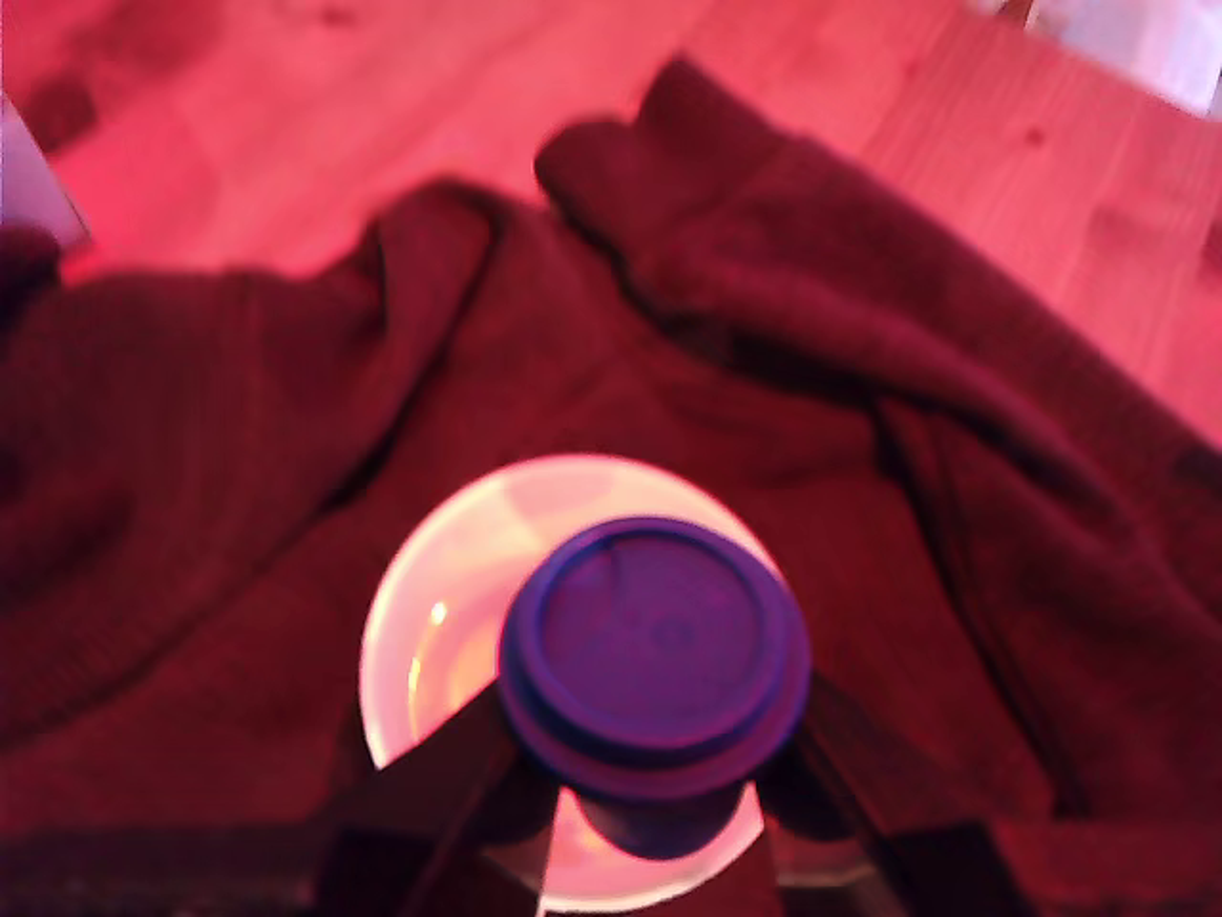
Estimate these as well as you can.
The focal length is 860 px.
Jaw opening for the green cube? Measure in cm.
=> I don't see any green cube in this image.
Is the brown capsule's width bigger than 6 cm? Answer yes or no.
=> There isn't a brown capsule in this view.
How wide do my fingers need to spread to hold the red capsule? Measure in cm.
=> No red capsule in view, so I can't say.
Please work out how wide the dark blue capsule is. Measure in cm.
=> 3.1 cm
